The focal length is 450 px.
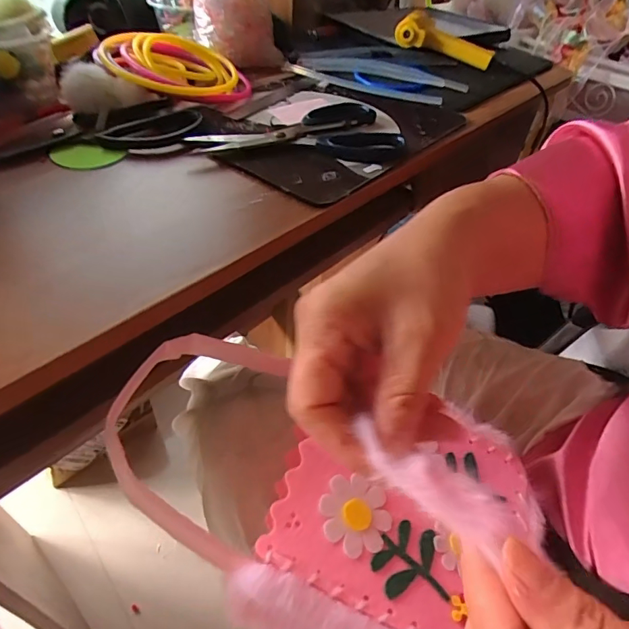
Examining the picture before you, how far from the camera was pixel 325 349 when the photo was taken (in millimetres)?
178

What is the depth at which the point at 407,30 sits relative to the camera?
549 millimetres

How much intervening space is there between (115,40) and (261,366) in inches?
14.42

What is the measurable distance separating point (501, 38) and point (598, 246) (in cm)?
55.8

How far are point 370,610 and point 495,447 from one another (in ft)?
0.424

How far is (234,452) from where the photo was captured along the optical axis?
0.277 metres

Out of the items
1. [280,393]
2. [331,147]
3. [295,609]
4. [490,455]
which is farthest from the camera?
[331,147]

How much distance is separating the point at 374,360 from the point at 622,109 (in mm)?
755

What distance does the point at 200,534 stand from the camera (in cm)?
21.3

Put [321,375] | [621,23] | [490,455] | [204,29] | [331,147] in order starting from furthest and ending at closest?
[621,23], [204,29], [331,147], [490,455], [321,375]

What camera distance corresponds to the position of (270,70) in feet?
1.756

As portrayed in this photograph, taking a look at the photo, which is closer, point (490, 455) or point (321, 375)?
point (321, 375)

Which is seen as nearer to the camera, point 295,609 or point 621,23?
point 295,609

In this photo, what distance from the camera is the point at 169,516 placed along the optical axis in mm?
215

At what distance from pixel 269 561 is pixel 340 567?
0.036 metres

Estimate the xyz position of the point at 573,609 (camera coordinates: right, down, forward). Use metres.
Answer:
(0.079, 0.089, 0.137)

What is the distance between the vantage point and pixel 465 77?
557 millimetres

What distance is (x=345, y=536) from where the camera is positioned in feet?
0.763

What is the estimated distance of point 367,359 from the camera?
182 mm

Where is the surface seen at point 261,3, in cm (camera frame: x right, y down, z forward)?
(-6.0, -35.1, 51.0)

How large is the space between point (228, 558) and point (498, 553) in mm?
126

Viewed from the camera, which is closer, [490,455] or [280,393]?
[490,455]

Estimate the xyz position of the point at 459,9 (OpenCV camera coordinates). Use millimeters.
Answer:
(271, -568, 842)
